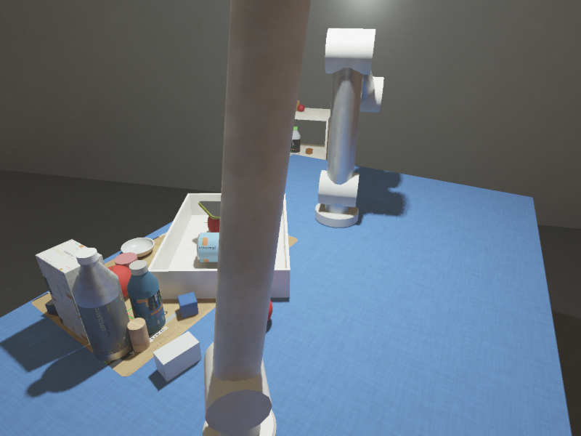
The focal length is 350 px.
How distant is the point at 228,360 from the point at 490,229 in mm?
963

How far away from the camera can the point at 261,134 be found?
0.282 m

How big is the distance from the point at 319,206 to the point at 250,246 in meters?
0.804

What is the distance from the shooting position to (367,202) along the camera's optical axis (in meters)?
1.230

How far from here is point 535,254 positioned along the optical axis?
3.126 ft

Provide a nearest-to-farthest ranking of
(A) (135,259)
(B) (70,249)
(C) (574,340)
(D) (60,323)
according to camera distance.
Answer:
(B) (70,249), (D) (60,323), (A) (135,259), (C) (574,340)

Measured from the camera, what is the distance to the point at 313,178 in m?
1.423

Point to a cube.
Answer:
[188,304]

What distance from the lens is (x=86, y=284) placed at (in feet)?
1.835

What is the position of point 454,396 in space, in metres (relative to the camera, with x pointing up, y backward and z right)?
(-0.291, -0.577, 0.267)

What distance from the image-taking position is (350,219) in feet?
3.476

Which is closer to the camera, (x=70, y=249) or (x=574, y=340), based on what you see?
(x=70, y=249)

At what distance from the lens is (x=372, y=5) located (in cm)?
251.8

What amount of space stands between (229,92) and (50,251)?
1.812ft

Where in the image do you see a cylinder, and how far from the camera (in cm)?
[139,334], 62.8 cm

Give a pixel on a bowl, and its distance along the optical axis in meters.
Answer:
(139, 246), 0.949 meters

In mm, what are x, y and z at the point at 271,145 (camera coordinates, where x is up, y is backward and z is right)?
(59, -287, -16)

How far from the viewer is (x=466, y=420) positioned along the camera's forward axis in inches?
21.31

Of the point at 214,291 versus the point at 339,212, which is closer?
the point at 214,291

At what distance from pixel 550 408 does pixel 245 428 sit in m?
0.489

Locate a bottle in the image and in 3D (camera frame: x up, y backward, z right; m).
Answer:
[145, 296], at (-0.144, -0.645, -0.265)
